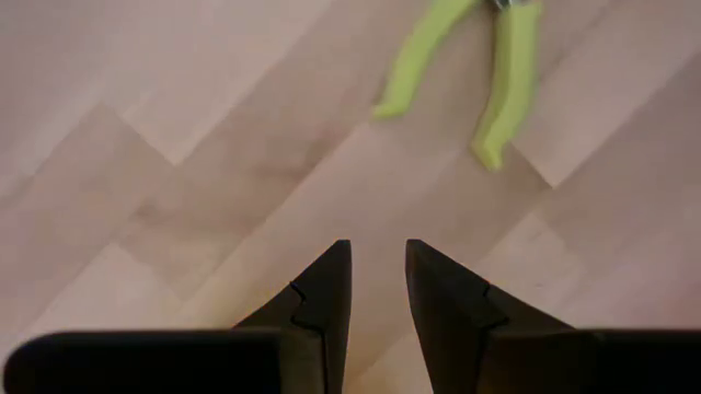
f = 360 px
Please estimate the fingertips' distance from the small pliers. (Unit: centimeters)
9.7 centimeters
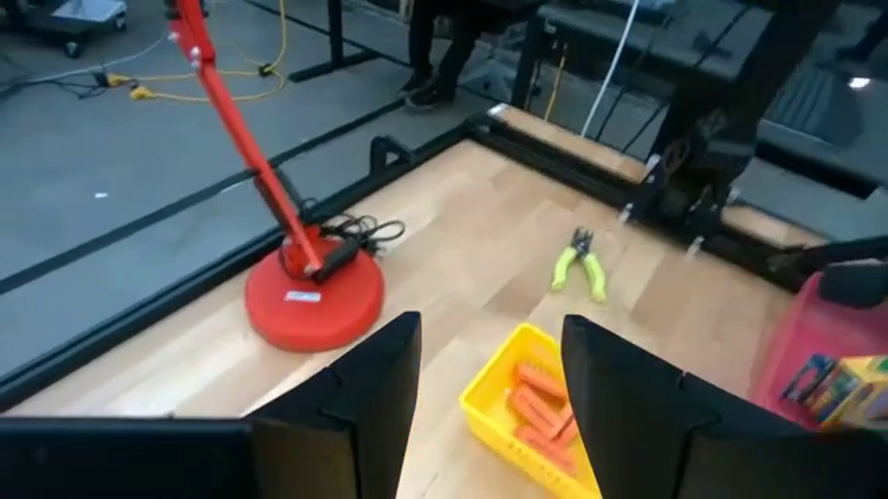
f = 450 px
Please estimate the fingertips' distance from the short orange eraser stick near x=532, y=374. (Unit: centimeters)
35.4 centimeters
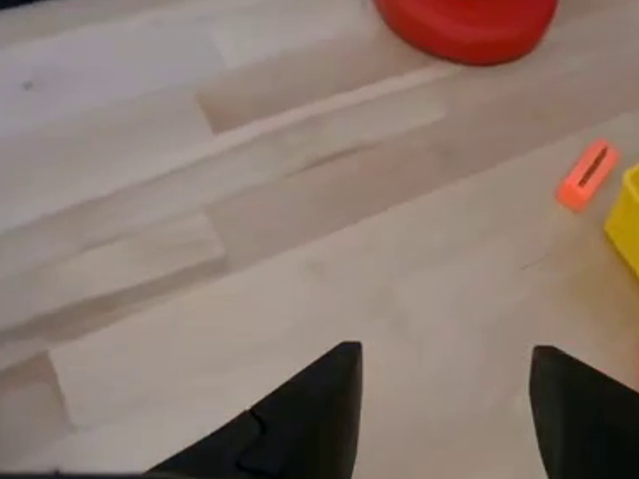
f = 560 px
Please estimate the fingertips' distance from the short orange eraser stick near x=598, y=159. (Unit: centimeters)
33.4 centimeters
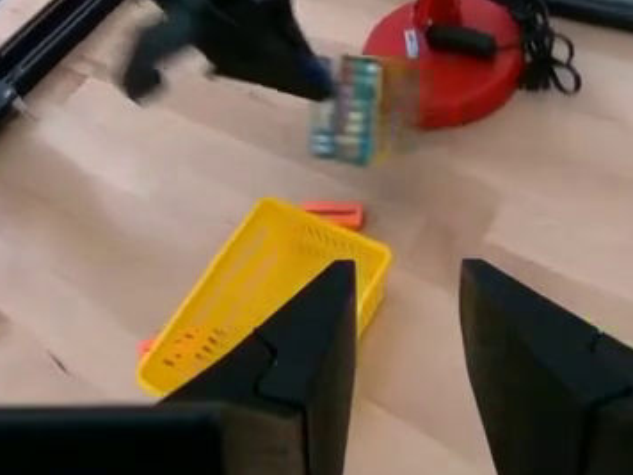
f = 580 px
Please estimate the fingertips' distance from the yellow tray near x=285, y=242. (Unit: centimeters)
34.1 centimeters
